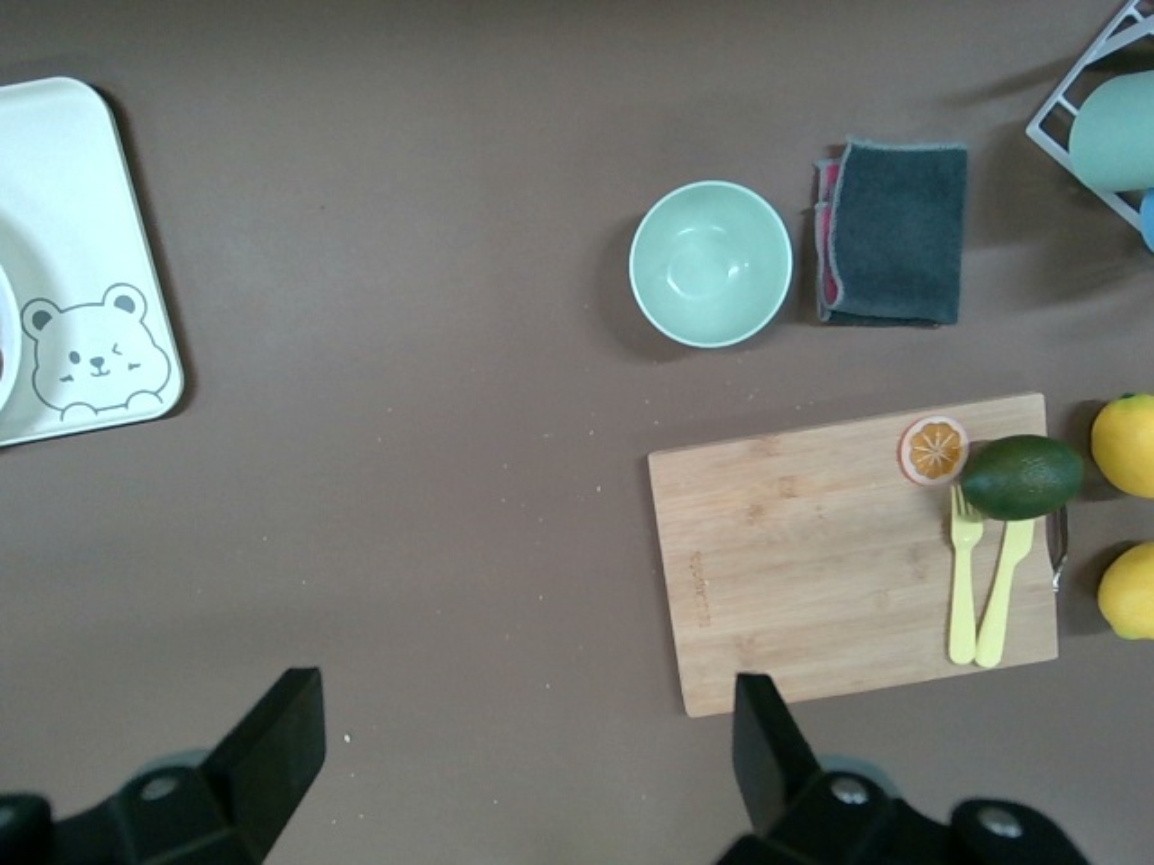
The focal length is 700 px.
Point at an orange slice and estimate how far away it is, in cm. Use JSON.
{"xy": [934, 446], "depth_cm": 56.8}
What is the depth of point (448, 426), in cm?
58.1
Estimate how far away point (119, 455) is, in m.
0.584
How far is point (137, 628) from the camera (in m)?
0.607
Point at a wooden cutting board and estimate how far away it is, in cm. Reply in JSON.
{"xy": [806, 559], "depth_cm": 58.6}
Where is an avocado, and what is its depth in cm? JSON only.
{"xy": [1023, 476], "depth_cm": 51.9}
